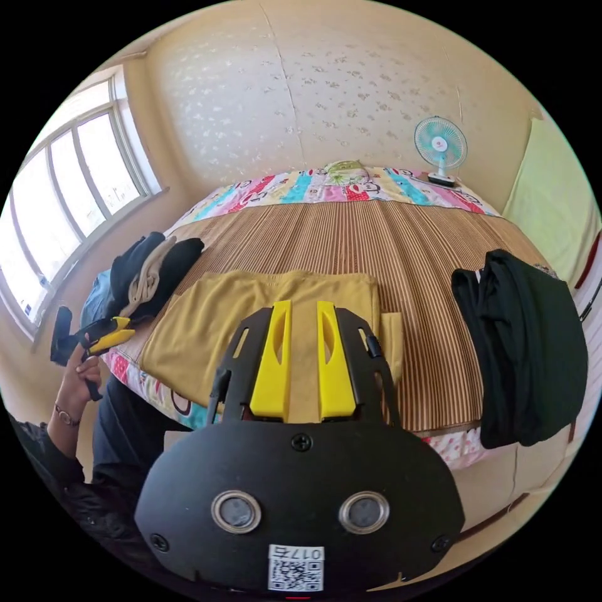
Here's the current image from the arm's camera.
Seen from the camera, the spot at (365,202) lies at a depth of 0.766 m.
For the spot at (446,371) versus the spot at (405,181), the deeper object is the spot at (405,181).
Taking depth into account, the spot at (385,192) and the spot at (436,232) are 0.490 m apart.
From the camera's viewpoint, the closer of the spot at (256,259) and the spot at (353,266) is the spot at (353,266).
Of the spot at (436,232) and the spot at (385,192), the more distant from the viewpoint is the spot at (385,192).
